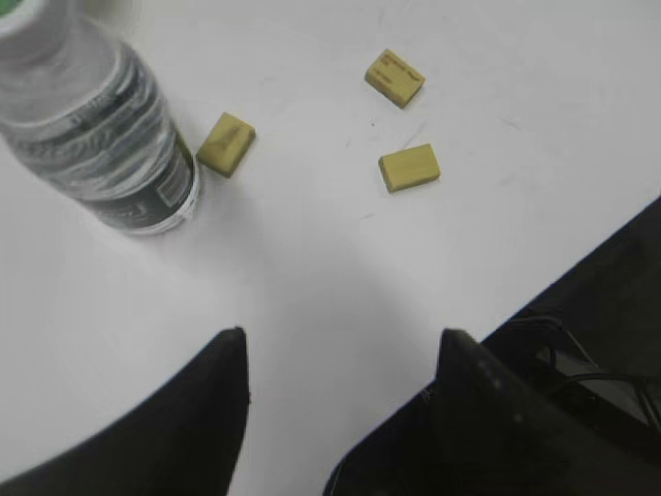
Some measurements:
A shout from the camera bounces off each object. Which of the yellow eraser @ (390, 76) or the bottle @ (86, 121) sends its echo back quicker?
The bottle
Measured horizontally, which is nearer the right border of the photo: the yellow eraser @ (390, 76) or the bottle @ (86, 121)?
The yellow eraser
If something were placed exactly halfway between the yellow eraser @ (390, 76) and the bottle @ (86, 121), would it appear to the left of the yellow eraser @ (390, 76)?
Yes
